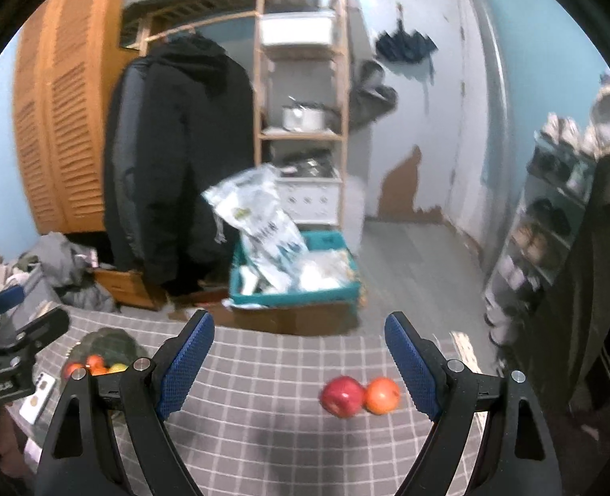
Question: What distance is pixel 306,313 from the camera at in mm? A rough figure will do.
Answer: approx. 668 mm

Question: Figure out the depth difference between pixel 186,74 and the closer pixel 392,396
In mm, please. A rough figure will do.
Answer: approx. 203 mm

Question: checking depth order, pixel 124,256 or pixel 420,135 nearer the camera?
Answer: pixel 124,256

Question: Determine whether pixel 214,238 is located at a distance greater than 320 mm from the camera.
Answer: yes

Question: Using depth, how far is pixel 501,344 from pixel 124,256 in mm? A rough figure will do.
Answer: approx. 1536 mm

